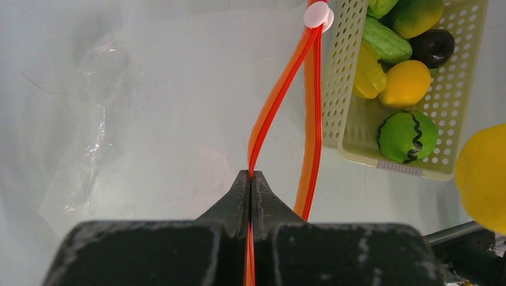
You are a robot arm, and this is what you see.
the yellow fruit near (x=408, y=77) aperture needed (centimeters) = 6.2
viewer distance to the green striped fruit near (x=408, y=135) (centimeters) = 35.7
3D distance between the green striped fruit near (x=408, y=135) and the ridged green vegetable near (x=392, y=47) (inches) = 5.2
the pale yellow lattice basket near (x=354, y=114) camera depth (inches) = 16.1
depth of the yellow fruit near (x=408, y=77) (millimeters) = 370
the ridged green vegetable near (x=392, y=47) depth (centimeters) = 37.6
